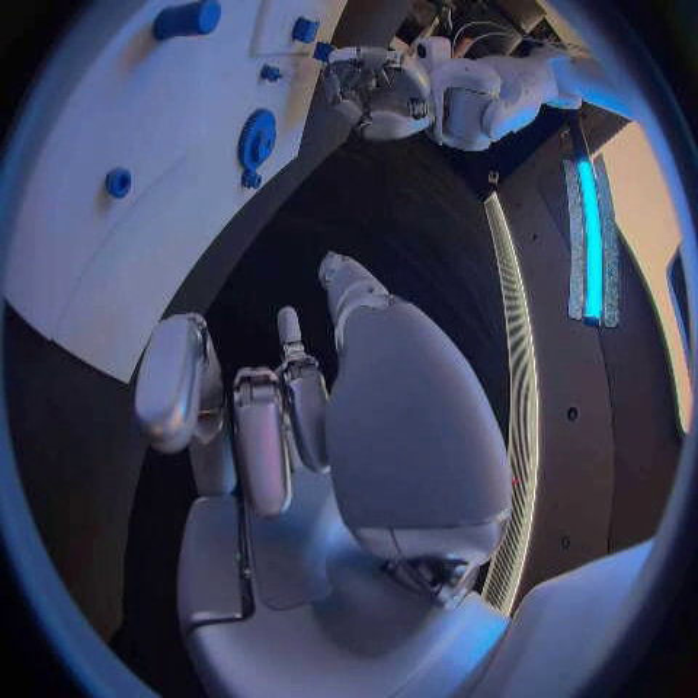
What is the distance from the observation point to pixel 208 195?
5.97 inches

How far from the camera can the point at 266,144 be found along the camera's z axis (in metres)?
0.172

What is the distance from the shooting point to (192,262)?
17.9cm

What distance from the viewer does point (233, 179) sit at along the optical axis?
0.176 metres
